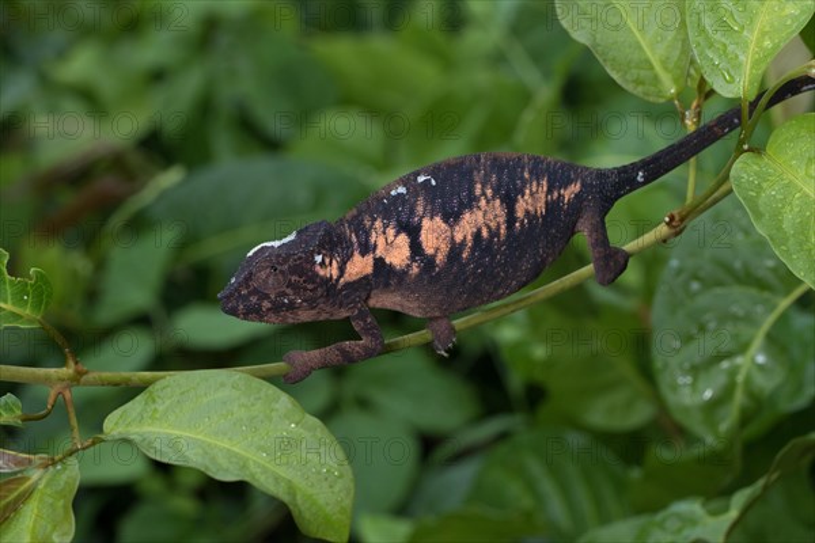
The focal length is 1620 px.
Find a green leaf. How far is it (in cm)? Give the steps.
Location: (731, 331)
Opposite edges: (717, 207), (747, 437)
Apparent span = √((747 - 717)² + (437 - 207)²) = 232 px
Real span ≈ 7.0 cm
Distance = focal length · real span / apparent span = 1620 · 7.0 / 232 = 48.9 cm
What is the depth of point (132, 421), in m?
0.37
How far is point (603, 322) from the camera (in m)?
0.55
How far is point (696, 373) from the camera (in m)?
0.49
